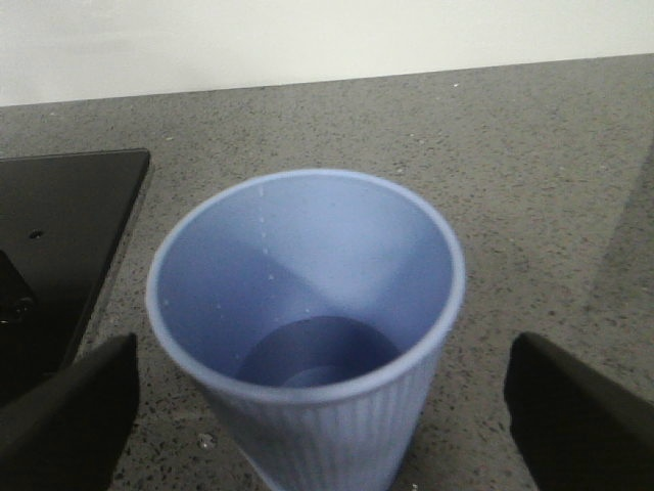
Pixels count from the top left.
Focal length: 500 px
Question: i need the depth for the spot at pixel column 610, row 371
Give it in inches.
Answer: 8.8 in

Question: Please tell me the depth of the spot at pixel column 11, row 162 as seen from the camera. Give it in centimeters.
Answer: 37.5 cm

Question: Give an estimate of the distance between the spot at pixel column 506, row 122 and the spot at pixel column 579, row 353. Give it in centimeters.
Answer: 21.2 cm

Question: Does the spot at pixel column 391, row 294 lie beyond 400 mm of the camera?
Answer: no

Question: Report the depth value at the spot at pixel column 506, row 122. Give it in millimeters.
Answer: 388 mm

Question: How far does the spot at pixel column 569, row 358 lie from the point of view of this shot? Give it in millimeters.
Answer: 101 mm

